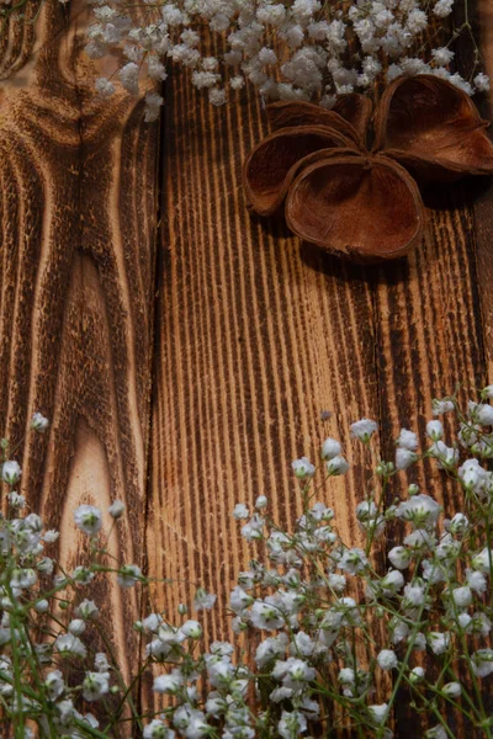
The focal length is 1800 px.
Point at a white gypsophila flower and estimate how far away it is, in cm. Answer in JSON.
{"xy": [419, 510], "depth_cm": 38.5}
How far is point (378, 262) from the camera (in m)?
0.452
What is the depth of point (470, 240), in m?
0.459
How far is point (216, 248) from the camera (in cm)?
46.9
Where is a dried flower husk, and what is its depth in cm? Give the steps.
Location: (356, 207)
Edge pixels: (289, 192), (423, 221)
Size in the image = √((423 − 289)² + (221 − 192)²) = 137 px
Real size ≈ 3.5 cm
Distance from the camera = focal length × real size / size in the image = 1800 × 3.5 / 137 = 46.0 cm
